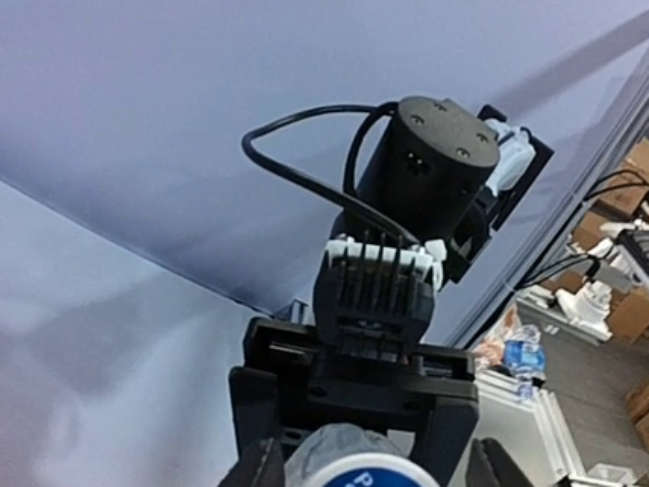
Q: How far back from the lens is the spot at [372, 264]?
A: about 0.15 metres
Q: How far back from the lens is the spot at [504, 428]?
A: about 0.82 metres
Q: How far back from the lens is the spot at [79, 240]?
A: about 0.71 metres
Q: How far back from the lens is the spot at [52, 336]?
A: about 0.56 metres
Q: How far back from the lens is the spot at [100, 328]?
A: about 0.61 metres
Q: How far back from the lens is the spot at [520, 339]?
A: about 1.03 metres
